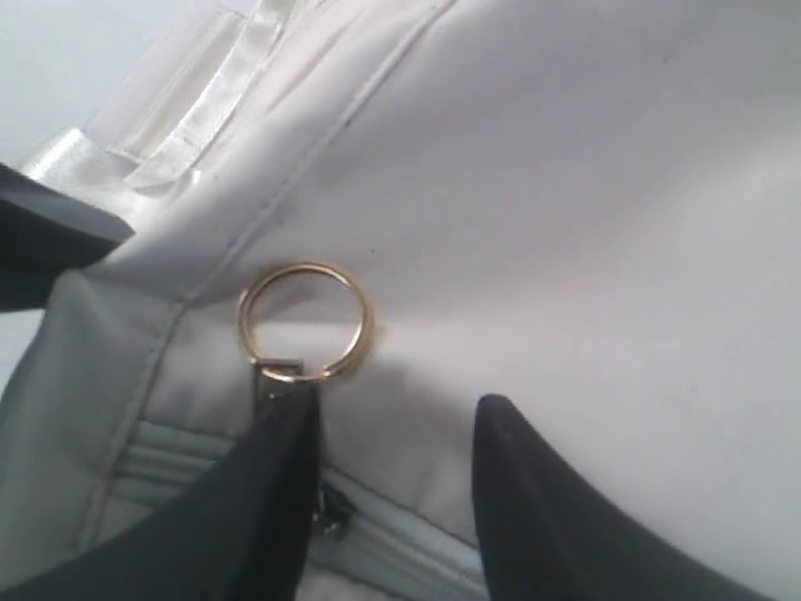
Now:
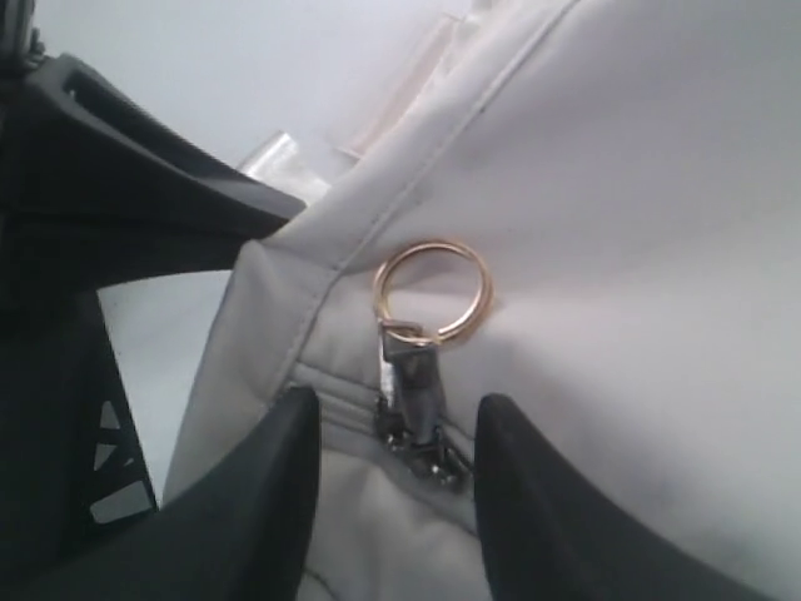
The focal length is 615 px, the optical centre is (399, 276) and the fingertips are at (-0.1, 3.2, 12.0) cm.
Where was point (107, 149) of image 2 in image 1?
out of view
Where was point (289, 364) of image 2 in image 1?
[131, 424]
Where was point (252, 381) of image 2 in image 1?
[80, 451]
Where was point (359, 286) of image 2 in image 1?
[215, 320]
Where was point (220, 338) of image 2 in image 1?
[32, 401]
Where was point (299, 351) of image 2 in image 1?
[142, 406]
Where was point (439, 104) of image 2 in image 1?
[299, 116]
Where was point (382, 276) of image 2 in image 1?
[244, 306]
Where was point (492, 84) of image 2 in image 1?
[357, 95]
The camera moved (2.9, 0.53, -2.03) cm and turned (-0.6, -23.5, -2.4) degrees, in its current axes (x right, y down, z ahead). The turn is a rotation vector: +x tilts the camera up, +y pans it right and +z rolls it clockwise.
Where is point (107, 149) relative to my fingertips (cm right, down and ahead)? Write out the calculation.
In image 1: out of view, so can't triangulate
Depth ≈ 14.3 cm
Right of the camera = (x − centre x) × depth ÷ focal length = (107 − 399) × 14.3 ÷ 615 = -6.8 cm
Down from the camera = (y − centre y) × depth ÷ focal length = (149 − 276) × 14.3 ÷ 615 = -3.0 cm
Offset = (right, down, depth) − fingertips = (-6.8, -3.0, 14.3) − (-0.1, 3.2, 12.0) = (-6.7, -6.2, 2.3) cm
Would closing now pinch that exact spot? no
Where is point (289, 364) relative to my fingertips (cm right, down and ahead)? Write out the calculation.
In image 1: (131, 424)
Lens distortion: small
Corrected for the turn = (131, 424) rotated by (0.6, 23.5, 2.4) degrees = (394, 400)
Disparity in x = 394 − 289 = 105 px
Pixels from centre = 394 − 399 = -5 px
Depth = (focal length × move right − pixels from centre × move ahead) ÷ disparity = (615 × 2.9 − (-5) × (-2.03)) ÷ 105 = (1783.5 − 10.15) ÷ 105 = 1773.35 ÷ 105 = 16.9 cm
Right of the camera = (x − centre x) × depth ÷ focal length = (289 − 399) × 16.9 ÷ 615 = -3.0 cm
Down from the camera = (y − centre y) × depth ÷ focal length = (364 − 276) × 16.9 ÷ 615 = 2.4 cm
Offset = (right, down, depth) − fingertips = (-3.0, 2.4, 16.9) − (-0.1, 3.2, 12.0) = (-2.9, -0.8, 4.9) cm
Would closing now pinch that exact spot? no
